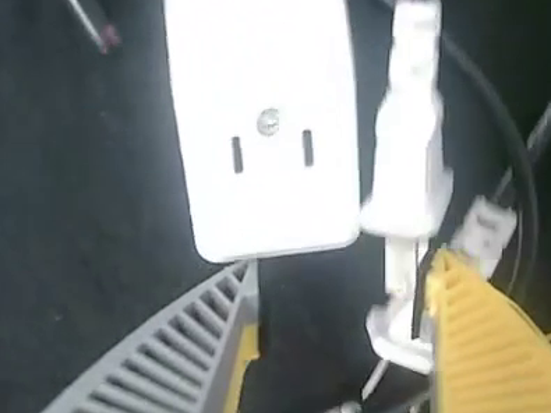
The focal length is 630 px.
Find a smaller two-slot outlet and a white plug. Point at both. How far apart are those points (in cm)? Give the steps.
Smaller two-slot outlet: pixel (307, 133), depth ≈ 10.7 cm
White plug: pixel (257, 21), depth ≈ 10.1 cm
Difference in the image plane ≈ 1.9 cm
Depth difference = 10.7 − 10.1 = 0.6 cm
Total distance = √(difference in the image plane² + depth difference²) = √(1.9² + 0.6²) = 2.0 cm
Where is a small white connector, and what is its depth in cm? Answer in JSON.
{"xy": [483, 237], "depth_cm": 12.8}
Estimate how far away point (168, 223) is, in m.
0.131
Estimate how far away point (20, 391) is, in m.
0.148
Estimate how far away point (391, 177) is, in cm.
11.1
